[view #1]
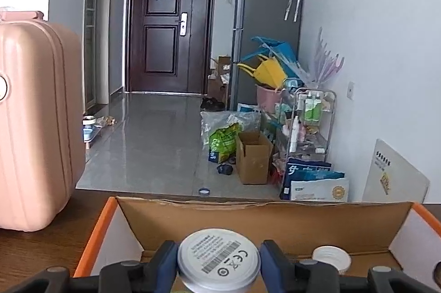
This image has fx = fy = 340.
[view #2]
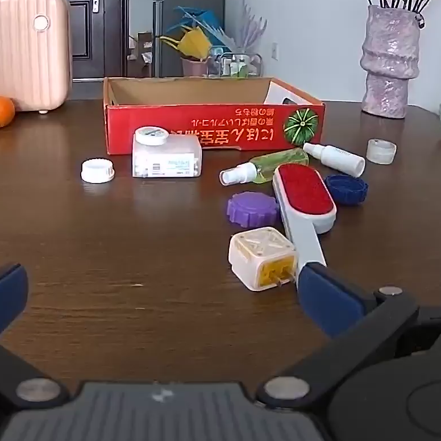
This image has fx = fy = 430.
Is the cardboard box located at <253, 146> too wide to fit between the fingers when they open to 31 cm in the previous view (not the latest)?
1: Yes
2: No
2: No

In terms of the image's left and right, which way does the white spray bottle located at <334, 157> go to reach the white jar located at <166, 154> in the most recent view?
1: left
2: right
1: left

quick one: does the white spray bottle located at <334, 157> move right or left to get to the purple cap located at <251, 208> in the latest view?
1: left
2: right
1: left

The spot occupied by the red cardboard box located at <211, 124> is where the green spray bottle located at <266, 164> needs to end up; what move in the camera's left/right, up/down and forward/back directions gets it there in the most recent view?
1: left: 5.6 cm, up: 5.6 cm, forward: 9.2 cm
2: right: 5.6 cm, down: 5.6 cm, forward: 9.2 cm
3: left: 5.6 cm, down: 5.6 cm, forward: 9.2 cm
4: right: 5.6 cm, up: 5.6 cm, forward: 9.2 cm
1: left: 5.6 cm, up: 5.6 cm, forward: 9.2 cm

